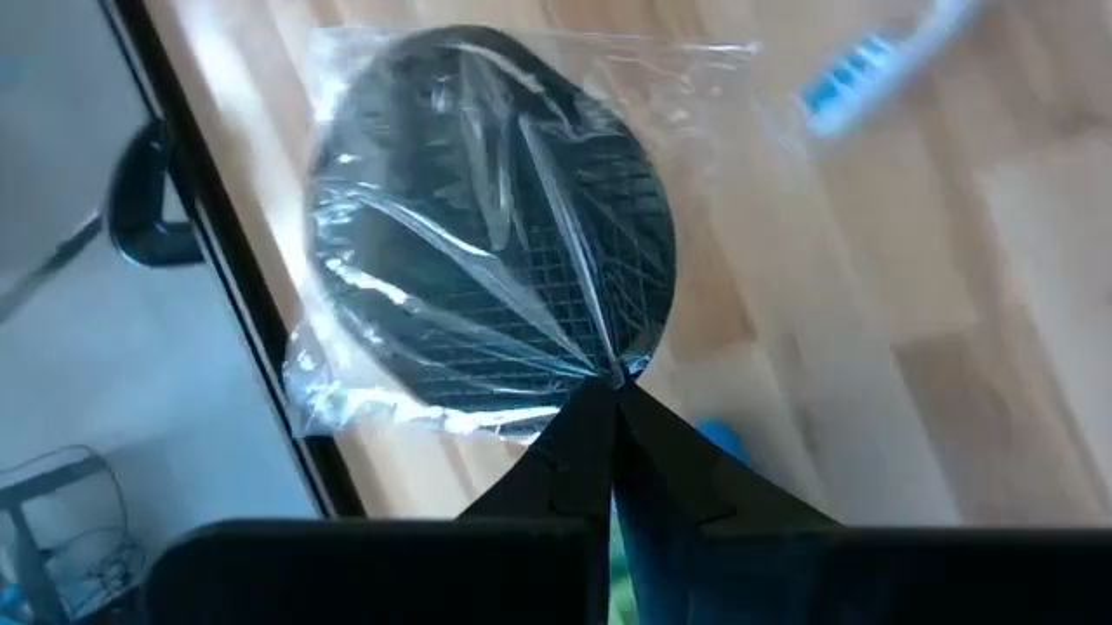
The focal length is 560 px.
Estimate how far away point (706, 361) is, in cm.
24.5
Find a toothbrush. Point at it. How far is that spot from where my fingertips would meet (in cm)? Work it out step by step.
Where the fingertips would meet: pixel (611, 415), depth ≈ 11.0 cm
Toothbrush: pixel (871, 72), depth ≈ 19.4 cm
Ahead = object depth − fingertip depth = 19.4 − 11.0 = 8.4 cm
Right of the fingertips ≈ 9.8 cm
Down from the fingertips ≈ -10.4 cm
Straight-line distance = √(ahead² + right² + down²) = √(8.4² + 9.8² + (-10.4)²) = 16.6 cm
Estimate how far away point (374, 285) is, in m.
0.130
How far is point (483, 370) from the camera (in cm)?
12.5
